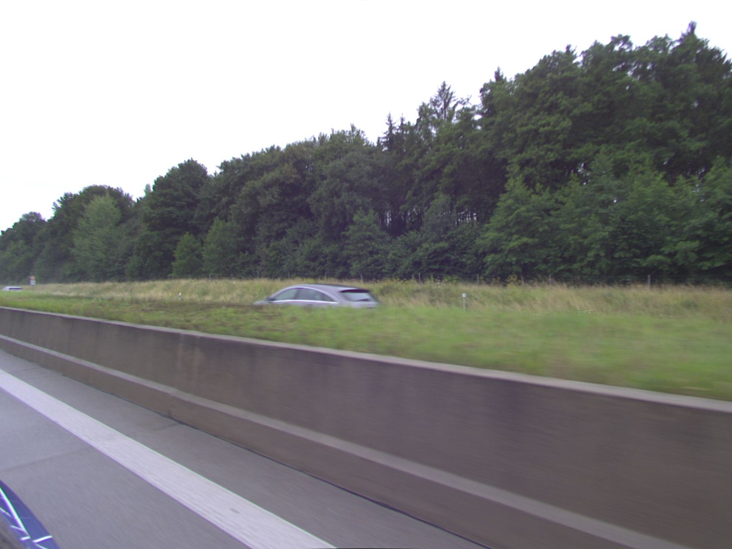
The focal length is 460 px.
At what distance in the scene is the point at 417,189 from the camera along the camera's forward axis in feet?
180

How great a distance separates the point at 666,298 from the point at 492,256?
1707cm

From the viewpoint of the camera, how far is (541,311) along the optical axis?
5.19 metres

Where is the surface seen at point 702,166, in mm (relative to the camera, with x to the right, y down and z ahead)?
(28211, -8796, 38223)

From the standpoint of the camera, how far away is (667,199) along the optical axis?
29.0 metres

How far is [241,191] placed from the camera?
3093 inches

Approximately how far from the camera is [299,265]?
55.8 meters

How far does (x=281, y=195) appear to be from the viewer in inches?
2630

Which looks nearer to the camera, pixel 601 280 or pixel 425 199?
pixel 601 280

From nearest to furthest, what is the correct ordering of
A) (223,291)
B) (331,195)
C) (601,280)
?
(601,280) → (223,291) → (331,195)

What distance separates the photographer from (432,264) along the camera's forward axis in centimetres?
4204

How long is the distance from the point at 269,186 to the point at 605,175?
45477mm

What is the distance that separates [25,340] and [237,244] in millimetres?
66976

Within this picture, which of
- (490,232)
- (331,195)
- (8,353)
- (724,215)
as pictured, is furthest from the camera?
(331,195)

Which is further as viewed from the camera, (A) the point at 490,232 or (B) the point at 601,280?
(A) the point at 490,232

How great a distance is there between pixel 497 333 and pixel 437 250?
125ft

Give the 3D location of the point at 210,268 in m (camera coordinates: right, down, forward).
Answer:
(-24.79, -0.89, 72.91)

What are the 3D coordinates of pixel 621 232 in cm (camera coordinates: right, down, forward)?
(1716, -277, 3066)

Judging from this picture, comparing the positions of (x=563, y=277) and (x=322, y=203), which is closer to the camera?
(x=563, y=277)

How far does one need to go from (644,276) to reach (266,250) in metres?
47.3

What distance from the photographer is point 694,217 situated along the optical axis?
1133 inches

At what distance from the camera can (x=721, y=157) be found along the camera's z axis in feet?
116

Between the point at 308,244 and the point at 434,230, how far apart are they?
1867 cm
